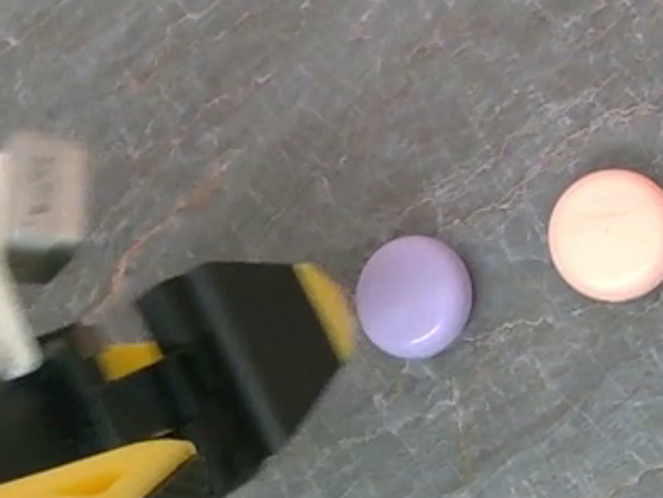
- farther from camera: pixel (x=423, y=3) or pixel (x=96, y=52)?
- Pixel (x=96, y=52)
- Can you tell how far pixel (x=360, y=124) is from the camera in cm? No need to be exact.
- Approximately 39 cm
- Tell me the distance from the viewpoint to pixel (x=409, y=488). Give it in cm. No need to be exact.
- Approximately 34 cm
